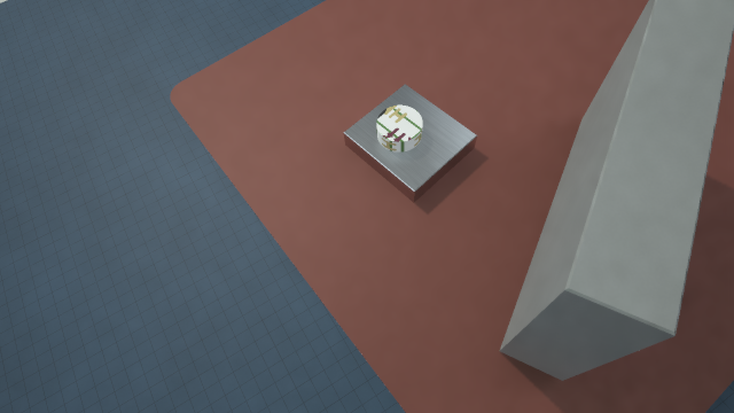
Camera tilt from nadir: 28°
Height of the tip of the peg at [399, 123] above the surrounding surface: 1.1 centimetres
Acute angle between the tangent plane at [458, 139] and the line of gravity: 90°
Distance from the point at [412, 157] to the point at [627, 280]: 16.3 centimetres
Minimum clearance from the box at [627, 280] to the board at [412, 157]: 5.9 centimetres
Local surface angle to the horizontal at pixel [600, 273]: 0°
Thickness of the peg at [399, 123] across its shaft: 3.0 centimetres
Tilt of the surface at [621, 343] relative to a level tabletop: 90°
